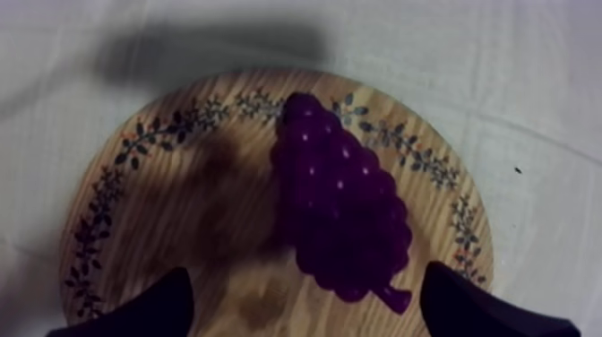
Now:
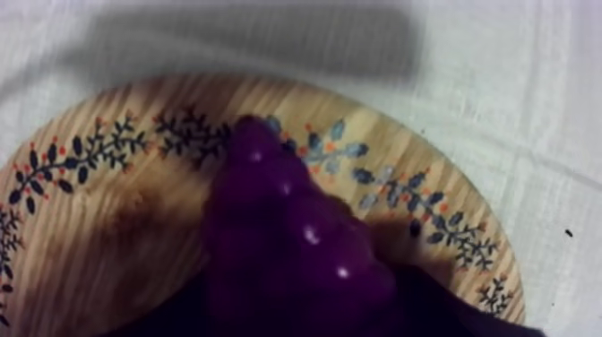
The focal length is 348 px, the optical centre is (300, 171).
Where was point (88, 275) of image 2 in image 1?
[180, 211]
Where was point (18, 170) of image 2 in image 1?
[125, 138]
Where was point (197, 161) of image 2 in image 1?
[264, 123]
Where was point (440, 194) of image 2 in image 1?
[415, 137]
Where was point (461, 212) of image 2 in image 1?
[431, 149]
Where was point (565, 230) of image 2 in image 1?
[515, 168]
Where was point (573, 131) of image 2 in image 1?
[512, 96]
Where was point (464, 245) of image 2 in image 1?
[435, 171]
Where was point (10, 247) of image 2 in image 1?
[112, 199]
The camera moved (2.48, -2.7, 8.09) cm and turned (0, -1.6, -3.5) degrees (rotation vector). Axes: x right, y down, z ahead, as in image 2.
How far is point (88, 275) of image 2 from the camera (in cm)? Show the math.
In image 1: (180, 211)
Lens distortion: too large to triangulate
Estimated depth ≈ 13.1 cm
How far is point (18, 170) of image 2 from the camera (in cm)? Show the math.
In image 1: (125, 138)
Lens distortion: too large to triangulate
Estimated depth ≈ 12.0 cm
